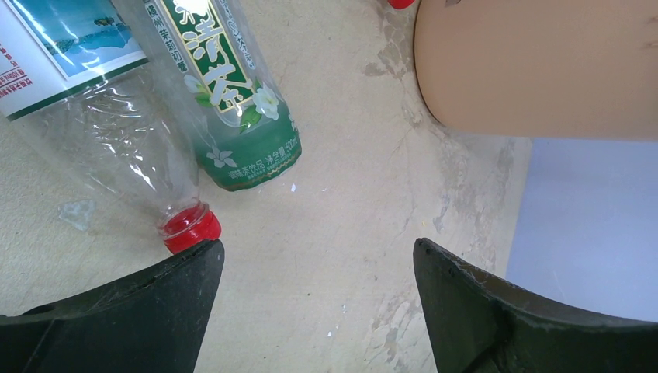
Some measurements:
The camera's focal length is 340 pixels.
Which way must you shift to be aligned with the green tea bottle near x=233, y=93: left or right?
Left.
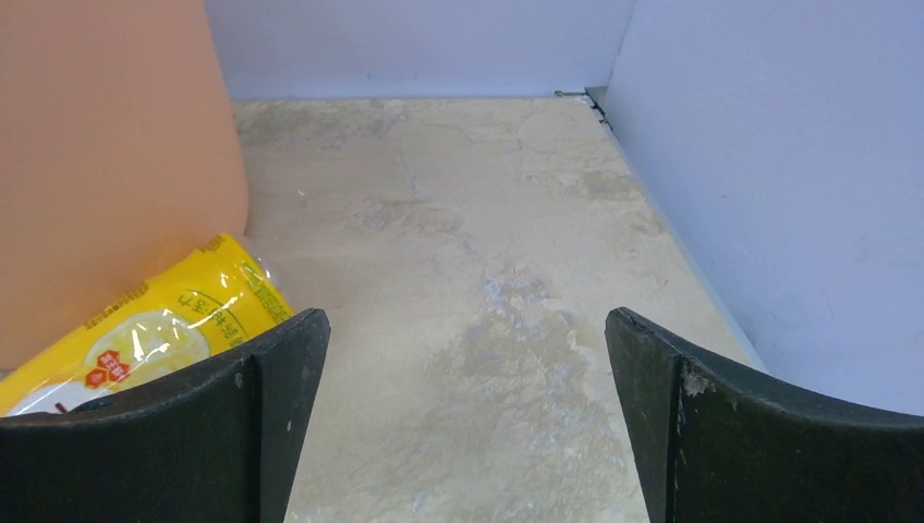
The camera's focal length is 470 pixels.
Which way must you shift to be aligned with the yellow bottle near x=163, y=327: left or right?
Left.
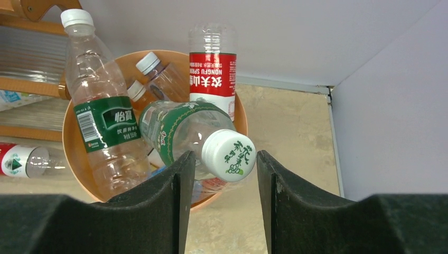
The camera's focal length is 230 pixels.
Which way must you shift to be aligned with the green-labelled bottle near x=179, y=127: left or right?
Left.
